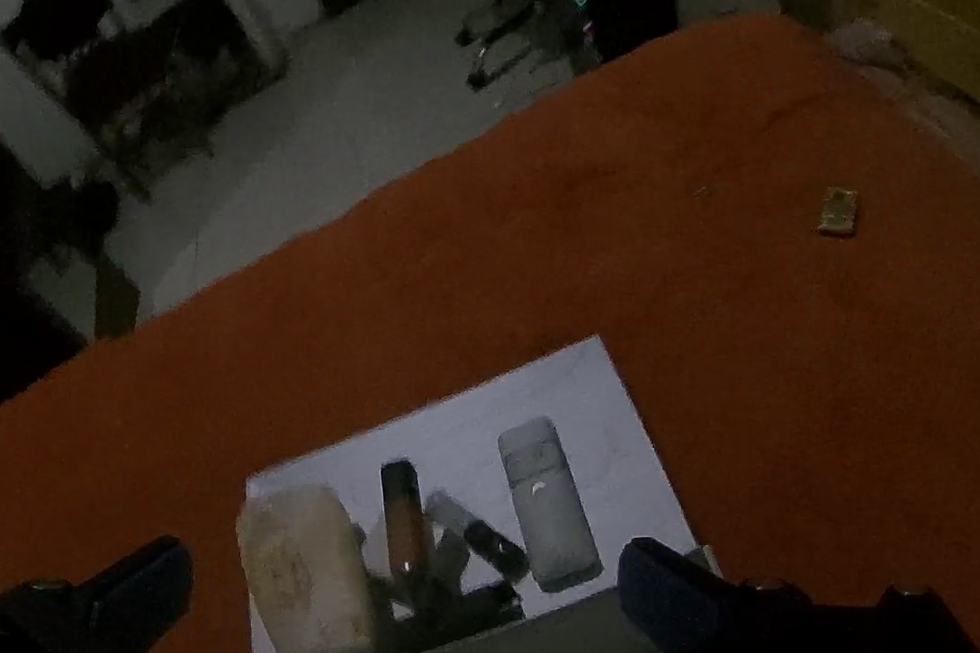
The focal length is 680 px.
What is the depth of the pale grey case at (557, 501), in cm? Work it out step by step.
Real size ≈ 5.3 cm
Endpoints: (516, 515), (580, 494)
Size in the image = sqrt((580 - 516)^2 + (515 - 494)^2) = 67 px
Depth = focal length * real size / size in the image = 680 * 5.3 / 67 = 53.8 cm
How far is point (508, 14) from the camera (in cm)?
215.3
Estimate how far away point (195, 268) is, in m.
2.184
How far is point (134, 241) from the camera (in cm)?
254.3
